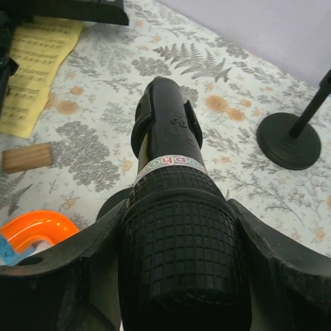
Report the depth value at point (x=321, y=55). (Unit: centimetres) 54.6 centimetres
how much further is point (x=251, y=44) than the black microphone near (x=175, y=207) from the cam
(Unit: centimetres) 51.2 centimetres
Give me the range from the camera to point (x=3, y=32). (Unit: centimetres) 48.9 centimetres
